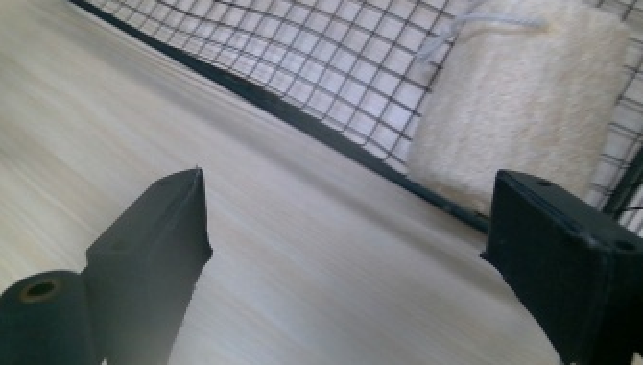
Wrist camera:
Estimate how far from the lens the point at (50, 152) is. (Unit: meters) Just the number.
0.277
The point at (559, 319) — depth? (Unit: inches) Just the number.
3.0
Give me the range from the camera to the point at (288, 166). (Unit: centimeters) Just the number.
22.5
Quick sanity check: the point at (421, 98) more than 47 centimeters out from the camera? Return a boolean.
false
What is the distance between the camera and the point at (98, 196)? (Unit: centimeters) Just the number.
26.0
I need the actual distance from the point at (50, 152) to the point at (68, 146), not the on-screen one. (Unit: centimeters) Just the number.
1.5
